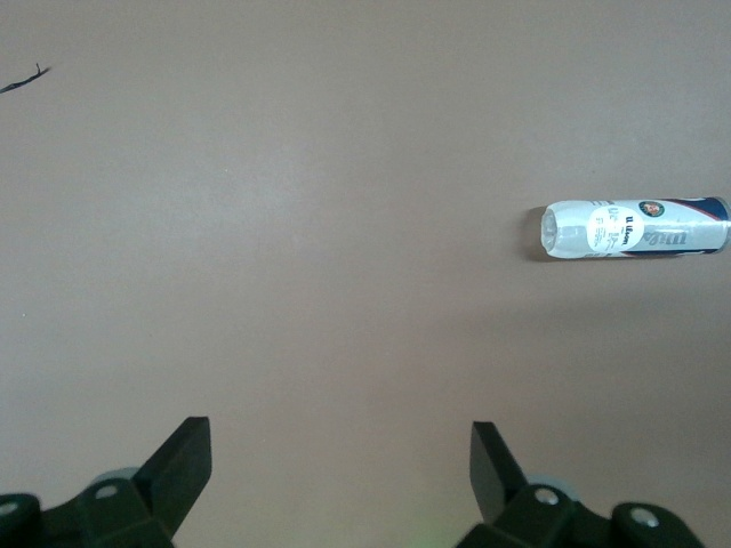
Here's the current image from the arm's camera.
how much further is the spot at pixel (138,381) than the spot at pixel (655,234) from the cam
(Unit: inches) Just the number.
5.0
Say the depth of the spot at pixel (404,268). (Unit: inches) Just the number.
25.0
How far is the spot at pixel (404,268) away from the spot at pixel (248,325) in inches? Just the number.
9.7
Distance, the spot at pixel (138,381) to the spot at pixel (238,351) in inches? Just the number.
6.5
